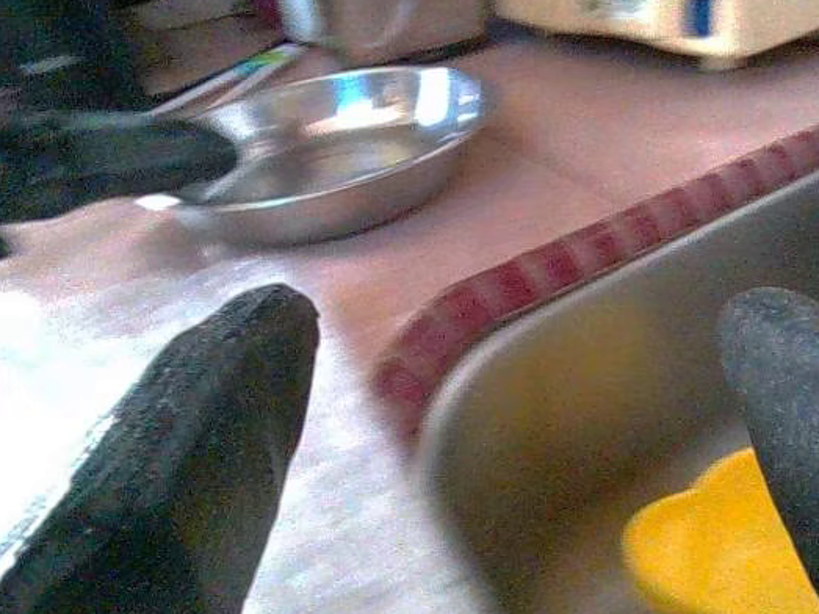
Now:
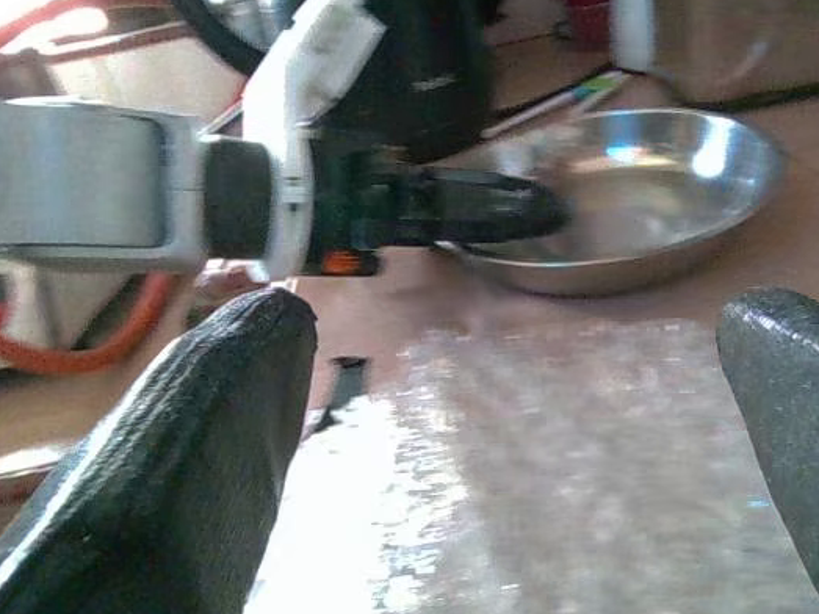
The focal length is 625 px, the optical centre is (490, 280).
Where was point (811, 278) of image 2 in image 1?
[440, 210]
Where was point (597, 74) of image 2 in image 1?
[268, 49]
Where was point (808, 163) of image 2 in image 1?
hidden
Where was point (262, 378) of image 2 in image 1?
on the gripper
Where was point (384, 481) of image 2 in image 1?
out of view
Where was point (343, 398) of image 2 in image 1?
out of view
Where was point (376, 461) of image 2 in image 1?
out of view
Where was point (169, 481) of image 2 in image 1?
on the gripper
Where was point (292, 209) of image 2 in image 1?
out of view
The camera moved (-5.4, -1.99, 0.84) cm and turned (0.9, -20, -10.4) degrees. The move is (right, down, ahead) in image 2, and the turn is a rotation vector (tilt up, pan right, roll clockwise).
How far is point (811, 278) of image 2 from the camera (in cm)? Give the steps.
In image 1: (440, 210)
Lens distortion: small
Without the rotation = (440, 210) rotated by (-0.9, 20, 10.4) degrees = (674, 230)
Parallax in x = 674 - 811 = -137 px
Pixels from centre = 674 - 490 = 184 px
Depth = (focal length · move right - pixels from centre · move ahead) / parallax = (625 · (-5.4) - 184 · 0.84) / (-137) = (-3375 - 154.56) / (-137) = -3529.56 / (-137) = 25.8 cm
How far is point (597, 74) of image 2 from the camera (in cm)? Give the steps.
In image 1: (268, 49)
Lens distortion: small
Without the rotation = (268, 49) rotated by (-0.9, 20, 10.4) degrees = (536, 56)
Parallax in x = 536 - 597 = -61 px
Pixels from centre = 536 - 490 = 46 px
Depth = (focal length · move right - pixels from centre · move ahead) / parallax = (625 · (-5.4) - 46 · 0.84) / (-61) = (-3375 - 38.64) / (-61) = -3413.64 / (-61) = 56.0 cm
